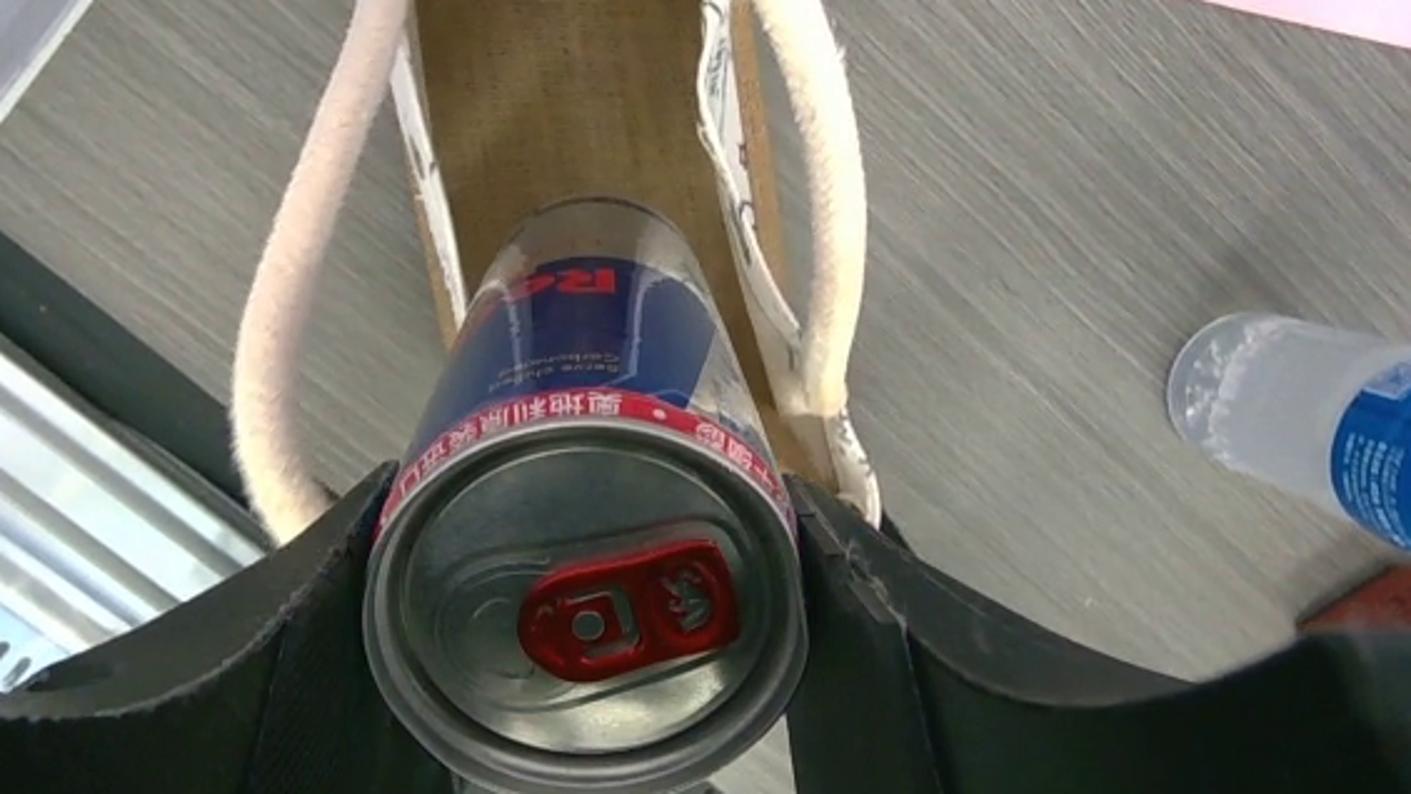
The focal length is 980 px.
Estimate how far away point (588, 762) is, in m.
0.117
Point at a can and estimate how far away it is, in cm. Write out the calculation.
Location: (588, 635)
Opposite edges: (381, 525), (783, 481)
Size in pixels = sqrt((783 - 381)**2 + (525 - 481)**2) = 404 px
Actual size ~ 4.6 cm
Distance from the camera = focal length * actual size / size in pixels = 980 * 4.6 / 404 = 11.2 cm
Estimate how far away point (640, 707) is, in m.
0.115
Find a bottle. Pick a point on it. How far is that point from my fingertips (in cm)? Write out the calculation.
Where the fingertips would meet: at (599, 488), depth ~ 14.9 cm
Bottle: at (1304, 405), depth ~ 33.5 cm
Forward = object depth - fingertip depth = 33.5 - 14.9 = 18.6 cm
Right of the fingertips ~ 23.9 cm
Down from the fingertips ~ -0.5 cm
Distance = sqrt(forward**2 + right**2 + down**2) = sqrt(18.6**2 + 23.9**2 + (-0.5)**2) = 30.3 cm
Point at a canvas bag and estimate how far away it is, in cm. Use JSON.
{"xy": [565, 68], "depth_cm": 36.8}
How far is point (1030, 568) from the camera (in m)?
0.427
